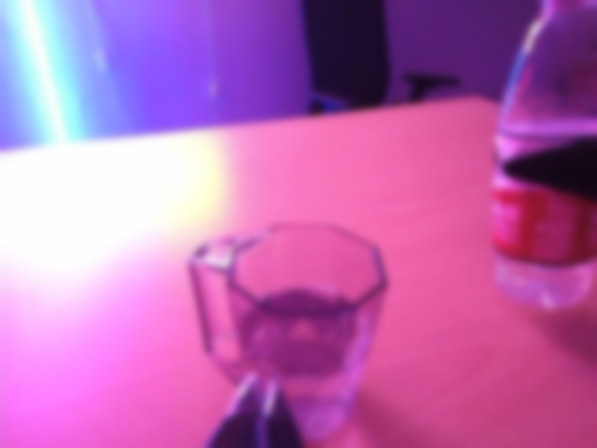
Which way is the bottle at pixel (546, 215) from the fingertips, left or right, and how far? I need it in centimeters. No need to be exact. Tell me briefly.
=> 16 cm to the right, approximately.
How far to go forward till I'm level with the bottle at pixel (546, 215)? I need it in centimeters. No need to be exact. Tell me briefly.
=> Still 18 cm.
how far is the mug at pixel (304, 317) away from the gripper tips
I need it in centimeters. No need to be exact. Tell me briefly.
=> Close to 9 cm.
